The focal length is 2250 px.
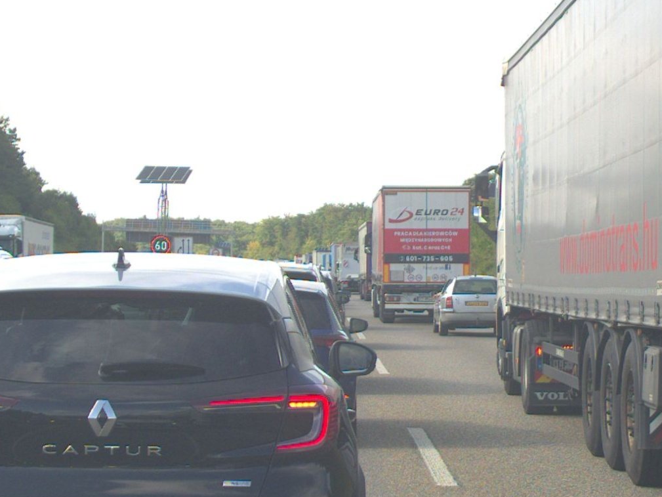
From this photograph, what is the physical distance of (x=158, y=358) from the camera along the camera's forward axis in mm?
7560

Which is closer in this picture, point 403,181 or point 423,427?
point 423,427

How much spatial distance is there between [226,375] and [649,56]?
26.6ft

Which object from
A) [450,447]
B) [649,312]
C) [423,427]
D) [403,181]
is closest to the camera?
[649,312]

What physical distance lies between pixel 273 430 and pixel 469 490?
325 inches

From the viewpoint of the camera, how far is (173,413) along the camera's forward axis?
733 centimetres

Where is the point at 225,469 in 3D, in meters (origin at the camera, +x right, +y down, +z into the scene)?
(-0.34, 0.71, 7.29)

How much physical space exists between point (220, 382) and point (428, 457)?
11.1 meters

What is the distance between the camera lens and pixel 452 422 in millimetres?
22499

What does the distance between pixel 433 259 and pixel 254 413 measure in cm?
5713

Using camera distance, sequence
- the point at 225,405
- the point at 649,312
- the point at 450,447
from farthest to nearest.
1. the point at 450,447
2. the point at 649,312
3. the point at 225,405

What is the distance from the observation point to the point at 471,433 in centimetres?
2091

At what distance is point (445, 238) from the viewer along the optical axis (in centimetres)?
6440

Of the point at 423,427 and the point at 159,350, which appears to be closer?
the point at 159,350

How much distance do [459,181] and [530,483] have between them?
48556 millimetres

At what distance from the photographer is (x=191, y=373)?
7.52 m

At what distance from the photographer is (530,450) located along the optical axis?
19.1 metres

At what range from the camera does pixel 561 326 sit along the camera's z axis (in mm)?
23543

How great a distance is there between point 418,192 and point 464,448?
148 ft

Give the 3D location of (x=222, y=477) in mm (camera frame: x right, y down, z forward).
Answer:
(-357, 744, 7348)

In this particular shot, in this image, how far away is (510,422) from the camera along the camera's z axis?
22604 mm

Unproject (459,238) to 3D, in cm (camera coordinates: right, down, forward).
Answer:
(369, -29, 6438)

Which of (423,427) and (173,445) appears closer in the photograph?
(173,445)
